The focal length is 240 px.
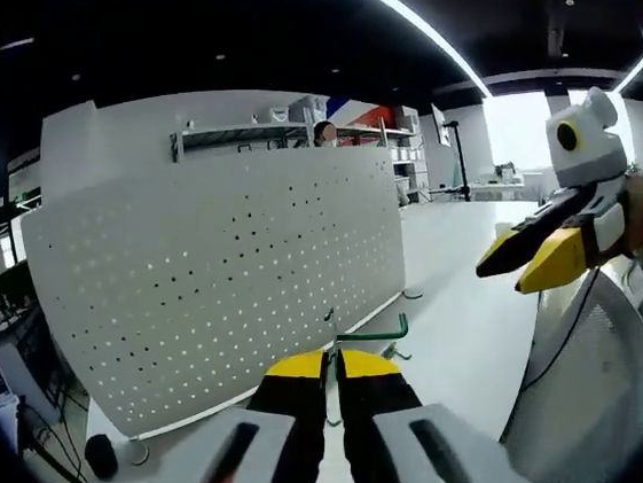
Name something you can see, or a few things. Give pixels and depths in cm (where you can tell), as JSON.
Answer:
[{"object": "thin green wire hook", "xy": [382, 336]}, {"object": "white perforated mounting plate", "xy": [221, 278], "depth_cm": 30.9}]

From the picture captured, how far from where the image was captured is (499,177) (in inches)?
119.44

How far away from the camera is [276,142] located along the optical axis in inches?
119.42

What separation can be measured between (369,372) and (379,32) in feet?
10.961

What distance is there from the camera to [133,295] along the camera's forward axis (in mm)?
230

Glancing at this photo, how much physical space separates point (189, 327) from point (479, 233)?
43.06 inches

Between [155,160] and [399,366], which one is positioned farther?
[155,160]

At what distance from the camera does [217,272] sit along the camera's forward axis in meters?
0.305

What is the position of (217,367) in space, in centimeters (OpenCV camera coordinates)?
(-15.7, 18.9, 30.4)

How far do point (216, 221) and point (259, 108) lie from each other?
10.280 feet

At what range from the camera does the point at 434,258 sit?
0.774m

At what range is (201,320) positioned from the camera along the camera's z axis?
291 millimetres

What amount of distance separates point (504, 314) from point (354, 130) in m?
3.465

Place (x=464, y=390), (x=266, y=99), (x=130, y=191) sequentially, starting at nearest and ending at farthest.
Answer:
(x=130, y=191) < (x=464, y=390) < (x=266, y=99)

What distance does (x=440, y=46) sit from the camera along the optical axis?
1949 millimetres

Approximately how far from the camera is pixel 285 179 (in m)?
0.363

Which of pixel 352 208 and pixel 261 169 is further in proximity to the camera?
pixel 352 208

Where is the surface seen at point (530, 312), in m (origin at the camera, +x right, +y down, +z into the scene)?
(0.434, 0.152, 0.351)
